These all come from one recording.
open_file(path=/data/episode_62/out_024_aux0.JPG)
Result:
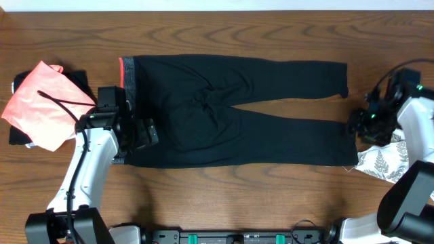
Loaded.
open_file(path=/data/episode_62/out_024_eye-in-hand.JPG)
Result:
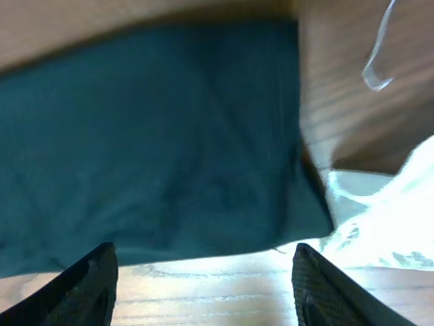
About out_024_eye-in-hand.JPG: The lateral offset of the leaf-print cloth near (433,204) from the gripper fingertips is 10.5 cm to the right.
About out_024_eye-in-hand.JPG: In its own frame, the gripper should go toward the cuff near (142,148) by 3.6 cm to the left and 0.2 cm up.
